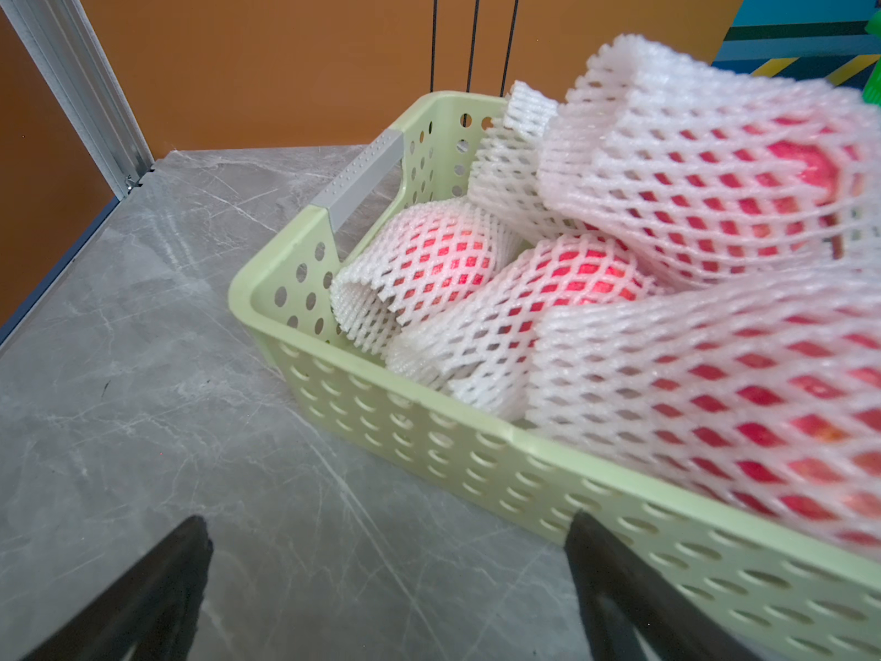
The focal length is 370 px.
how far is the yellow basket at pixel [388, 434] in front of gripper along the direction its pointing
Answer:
About 44 mm
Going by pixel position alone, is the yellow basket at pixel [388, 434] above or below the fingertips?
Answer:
Above
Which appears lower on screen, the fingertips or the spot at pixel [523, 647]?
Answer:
The spot at pixel [523, 647]
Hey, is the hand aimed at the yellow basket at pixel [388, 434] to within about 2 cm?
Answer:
Yes
